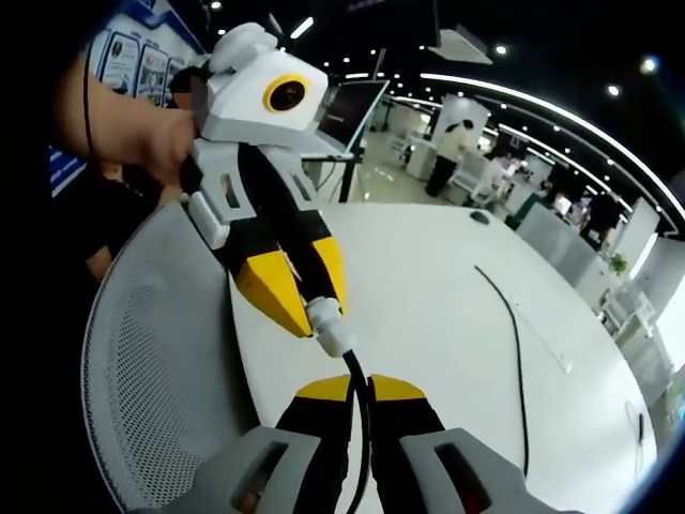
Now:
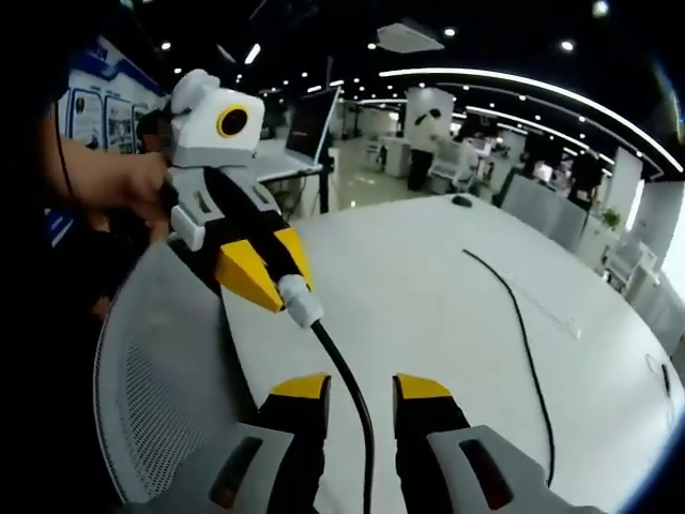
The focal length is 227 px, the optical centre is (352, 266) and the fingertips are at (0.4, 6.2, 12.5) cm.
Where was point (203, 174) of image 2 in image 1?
[238, 152]
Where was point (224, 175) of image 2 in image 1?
[263, 156]
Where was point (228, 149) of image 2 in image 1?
[272, 126]
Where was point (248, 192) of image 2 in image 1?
[289, 182]
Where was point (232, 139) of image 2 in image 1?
[280, 116]
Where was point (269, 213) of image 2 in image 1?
[309, 214]
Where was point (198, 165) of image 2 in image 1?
[233, 140]
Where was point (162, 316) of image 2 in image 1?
[164, 285]
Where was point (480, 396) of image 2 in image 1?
[468, 413]
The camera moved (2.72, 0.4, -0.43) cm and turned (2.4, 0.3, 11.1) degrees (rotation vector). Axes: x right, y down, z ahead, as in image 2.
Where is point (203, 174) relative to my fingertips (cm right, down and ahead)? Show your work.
Same point in image 1: (238, 152)
Lens distortion: too large to triangulate
Depth ~ 13.8 cm
Right of the camera ~ -11.6 cm
Down from the camera ~ -7.2 cm
From the fingertips = (right, down, depth) - fingertips = (-11.6, -7.2, 13.8) - (0.4, 6.2, 12.5) = (-12.0, -13.4, 1.3) cm
Would closing now pinch that exact spot? no
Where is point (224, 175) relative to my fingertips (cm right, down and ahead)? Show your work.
Same point in image 1: (263, 156)
Lens distortion: too large to triangulate
Depth ~ 14.8 cm
Right of the camera ~ -10.2 cm
Down from the camera ~ -7.2 cm
From the fingertips = (right, down, depth) - fingertips = (-10.2, -7.2, 14.8) - (0.4, 6.2, 12.5) = (-10.6, -13.4, 2.3) cm
Would closing now pinch that exact spot? no
